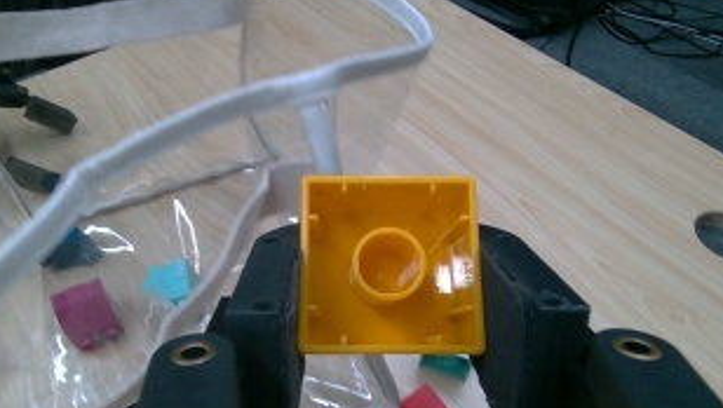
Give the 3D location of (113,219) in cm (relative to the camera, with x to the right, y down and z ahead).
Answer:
(-19.8, 1.2, 39.8)

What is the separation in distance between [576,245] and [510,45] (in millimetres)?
267

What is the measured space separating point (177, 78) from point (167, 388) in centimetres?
51.7

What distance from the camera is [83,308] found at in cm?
31.5

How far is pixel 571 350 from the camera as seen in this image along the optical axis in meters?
0.070

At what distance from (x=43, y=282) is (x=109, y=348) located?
0.266 feet

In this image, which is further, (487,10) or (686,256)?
(487,10)

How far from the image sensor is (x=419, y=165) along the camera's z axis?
444 millimetres

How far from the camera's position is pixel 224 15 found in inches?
12.21

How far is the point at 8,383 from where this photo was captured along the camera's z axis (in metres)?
0.308

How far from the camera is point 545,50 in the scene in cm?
168.7

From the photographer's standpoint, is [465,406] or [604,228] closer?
[465,406]

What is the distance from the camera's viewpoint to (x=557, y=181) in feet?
1.426

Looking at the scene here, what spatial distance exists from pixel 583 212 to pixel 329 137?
0.962 feet

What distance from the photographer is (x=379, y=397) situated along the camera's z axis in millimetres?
310

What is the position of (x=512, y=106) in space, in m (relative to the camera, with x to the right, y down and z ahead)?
(0.144, -0.092, 0.497)

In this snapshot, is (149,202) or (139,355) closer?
(139,355)

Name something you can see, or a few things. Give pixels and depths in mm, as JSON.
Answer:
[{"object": "orange block", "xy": [388, 263], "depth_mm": 94}]
